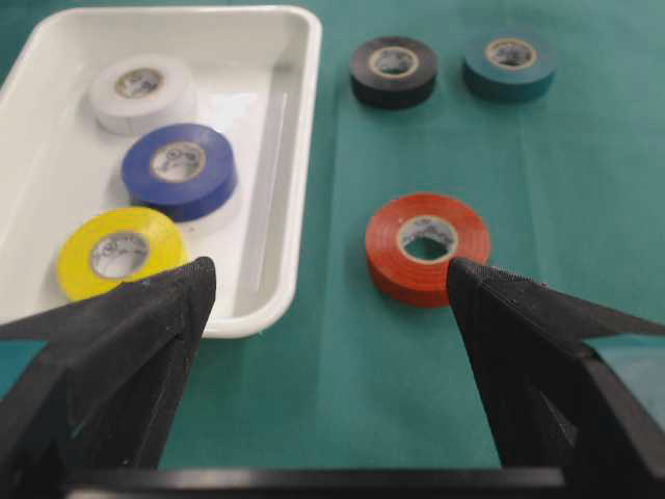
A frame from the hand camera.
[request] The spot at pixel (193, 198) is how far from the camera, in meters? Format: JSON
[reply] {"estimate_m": 0.425}
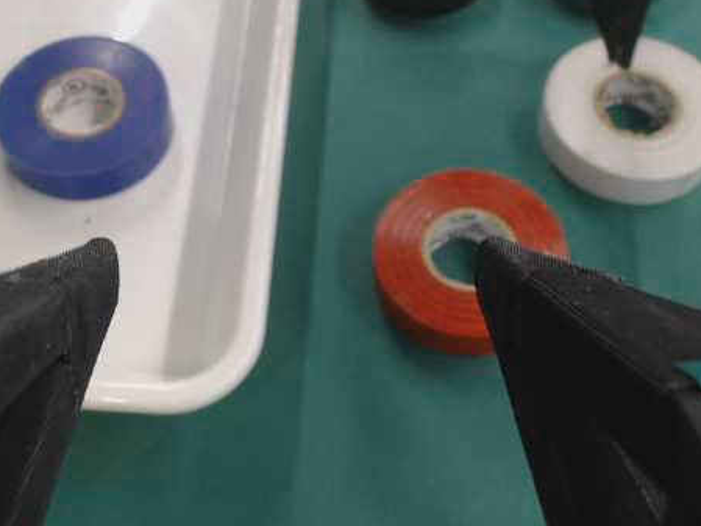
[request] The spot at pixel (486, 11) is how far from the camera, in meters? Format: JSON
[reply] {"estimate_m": 0.472}
